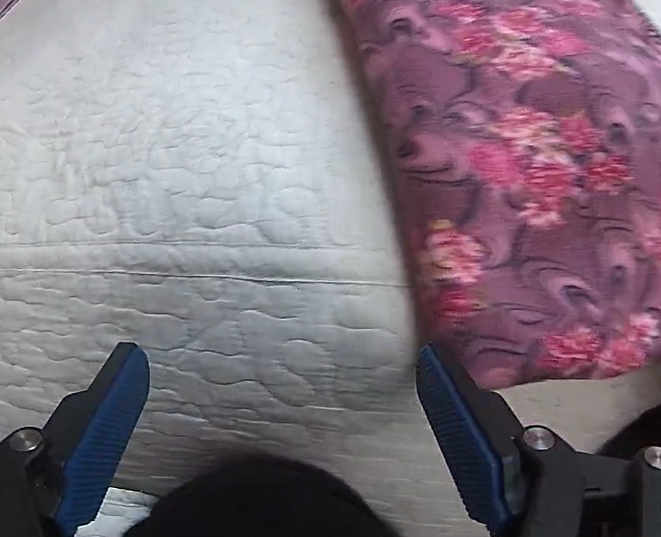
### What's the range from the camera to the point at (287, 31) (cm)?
approx. 26.4 cm

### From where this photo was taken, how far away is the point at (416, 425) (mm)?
approx. 192 mm

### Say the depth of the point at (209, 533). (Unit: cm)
approx. 16.3 cm

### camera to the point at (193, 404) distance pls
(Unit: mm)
approx. 199 mm

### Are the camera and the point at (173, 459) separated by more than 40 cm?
no

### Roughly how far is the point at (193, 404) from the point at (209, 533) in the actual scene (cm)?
approx. 6.3 cm

